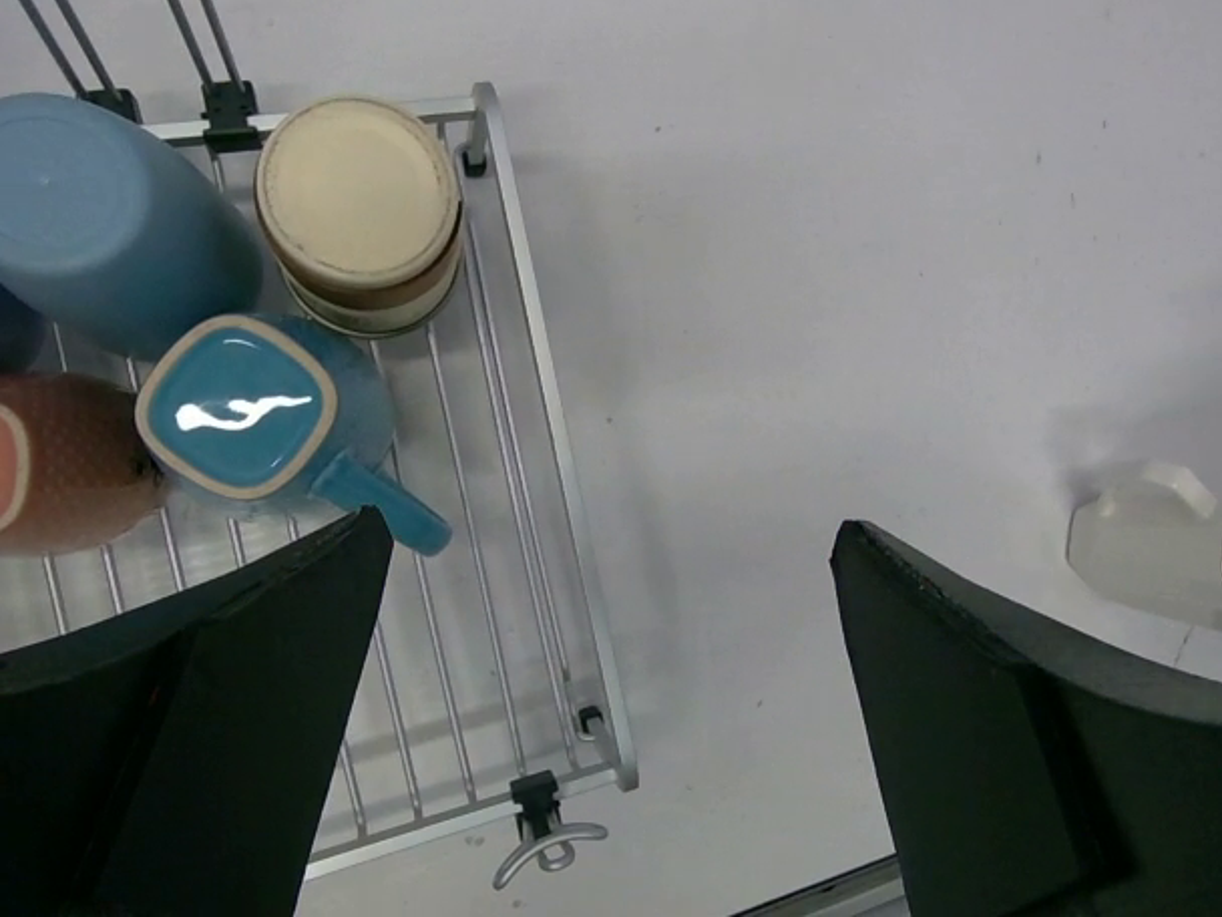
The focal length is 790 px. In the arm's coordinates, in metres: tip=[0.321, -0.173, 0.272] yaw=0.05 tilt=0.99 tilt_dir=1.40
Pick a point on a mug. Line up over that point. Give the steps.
Mug: at (83, 479)
Going straight down, the gripper lands at: (473, 507)
Error right in the picture ≈ -0.135 m
Error up in the picture ≈ 0.011 m
Picture right, in the arm's axes = (cos(yaw), sin(yaw)) = (cos(0.05), sin(0.05)) = (0.999, 0.050)
Picture up, in the arm's axes = (-sin(yaw), cos(yaw)) = (-0.050, 0.999)
Move = error right × picture right + error up × picture up = -0.135 × (0.999, 0.050) + 0.011 × (-0.050, 0.999) = (-0.135, 0.004) m
New position = tip + move = (0.321, -0.173) + (-0.135, 0.004) = (0.186, -0.169) m
Length of the move = √((-0.135)² + 0.004²) = 0.135 m
Lined up already (within 0.02 m)? 0.135 ≥ 0.02, so no
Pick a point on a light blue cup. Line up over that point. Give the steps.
Light blue cup: at (123, 244)
Going straight down, the gripper lands at: (473, 507)
Error right in the picture ≈ -0.116 m
Error up in the picture ≈ 0.078 m
Picture right, in the arm's axes = (cos(yaw), sin(yaw)) = (cos(0.05), sin(0.05)) = (0.999, 0.050)
Picture up, in the arm's axes = (-sin(yaw), cos(yaw)) = (-0.050, 0.999)
Move = error right × picture right + error up × picture up = -0.116 × (0.999, 0.050) + 0.078 × (-0.050, 0.999) = (-0.120, 0.072) m
New position = tip + move = (0.321, -0.173) + (-0.120, 0.072) = (0.201, -0.101) m
Length of the move = √((-0.120)² + 0.072²) = 0.140 m
Lined up already (within 0.02 m)? 0.140 ≥ 0.02, so no
